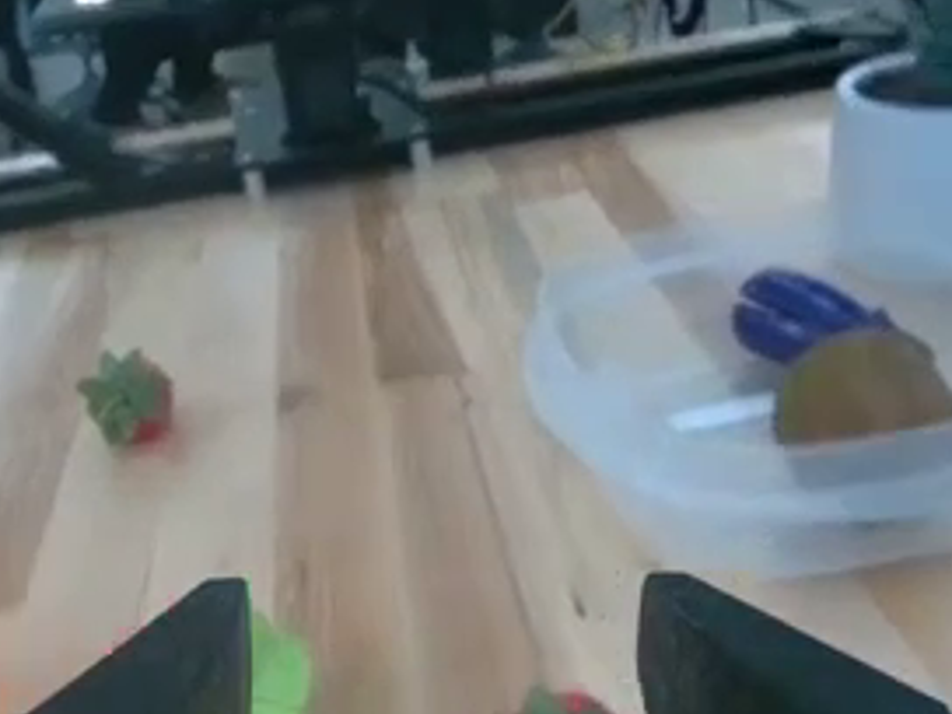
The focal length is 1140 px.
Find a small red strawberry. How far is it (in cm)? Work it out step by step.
Pixel: (131, 386)
Edges: (98, 369), (162, 434)
Apparent span = √((162 − 98)² + (434 − 369)²) = 91 px
Real span ≈ 3.7 cm
Depth = focal length × real span ÷ apparent span = 1140 × 3.7 ÷ 91 = 46.4 cm
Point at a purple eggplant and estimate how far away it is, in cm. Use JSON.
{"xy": [792, 313], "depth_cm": 40.8}
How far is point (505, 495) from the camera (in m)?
0.396
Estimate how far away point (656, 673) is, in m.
0.102
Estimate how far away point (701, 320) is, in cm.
46.2
